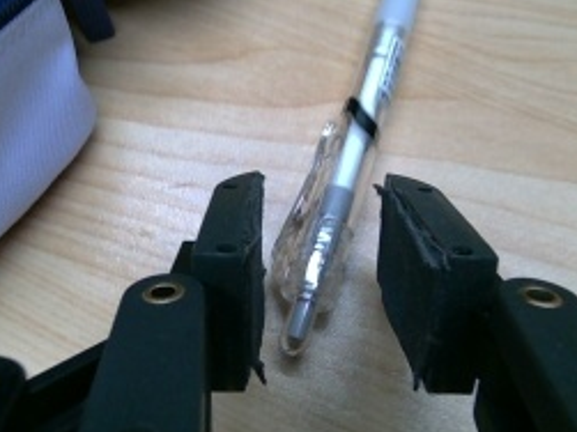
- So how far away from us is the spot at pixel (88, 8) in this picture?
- Approximately 143 millimetres
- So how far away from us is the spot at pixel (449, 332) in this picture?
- Approximately 73 millimetres
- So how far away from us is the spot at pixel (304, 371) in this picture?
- Approximately 106 millimetres
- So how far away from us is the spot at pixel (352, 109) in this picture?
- Approximately 130 millimetres
